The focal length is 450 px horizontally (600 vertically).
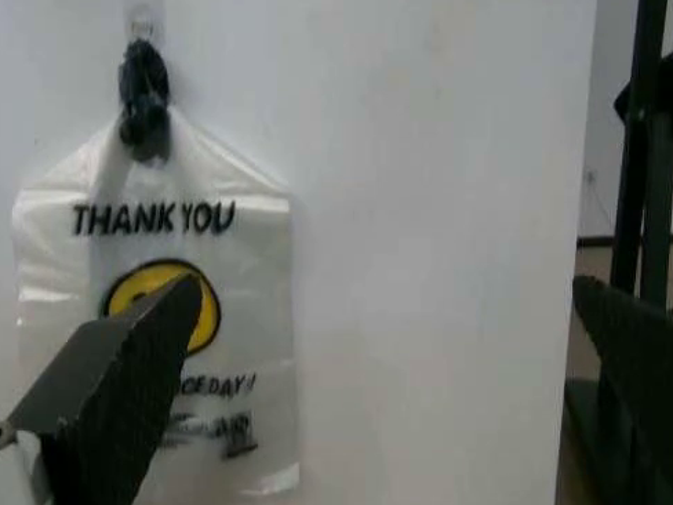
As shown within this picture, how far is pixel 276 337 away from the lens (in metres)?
0.531

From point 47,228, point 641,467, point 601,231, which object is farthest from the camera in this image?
point 601,231

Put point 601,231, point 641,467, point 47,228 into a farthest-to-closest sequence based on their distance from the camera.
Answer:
1. point 601,231
2. point 641,467
3. point 47,228

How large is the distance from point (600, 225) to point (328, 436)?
8.012 ft

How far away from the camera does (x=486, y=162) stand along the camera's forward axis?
1.773 feet

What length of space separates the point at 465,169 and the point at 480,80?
0.078m

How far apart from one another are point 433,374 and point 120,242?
392mm

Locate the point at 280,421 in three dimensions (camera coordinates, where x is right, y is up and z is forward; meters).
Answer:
(-0.068, -0.156, 0.543)

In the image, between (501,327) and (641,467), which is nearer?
(501,327)

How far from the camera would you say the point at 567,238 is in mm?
563

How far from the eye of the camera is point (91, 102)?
49.1cm

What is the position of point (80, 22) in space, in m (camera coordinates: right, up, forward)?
(-0.271, 0.182, 0.480)

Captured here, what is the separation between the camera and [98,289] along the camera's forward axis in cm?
48.9

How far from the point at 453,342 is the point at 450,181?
15.3 cm

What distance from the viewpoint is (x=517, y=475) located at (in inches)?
23.72

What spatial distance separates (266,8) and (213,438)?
37.3cm

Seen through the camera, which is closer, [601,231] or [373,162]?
[373,162]

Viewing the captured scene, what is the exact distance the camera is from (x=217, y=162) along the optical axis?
19.59 inches

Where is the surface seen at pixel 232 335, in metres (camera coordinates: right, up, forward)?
(-0.120, -0.073, 0.517)

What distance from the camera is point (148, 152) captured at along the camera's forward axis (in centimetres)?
49.5

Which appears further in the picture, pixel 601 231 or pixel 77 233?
pixel 601 231

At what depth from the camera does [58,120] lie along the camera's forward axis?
491mm
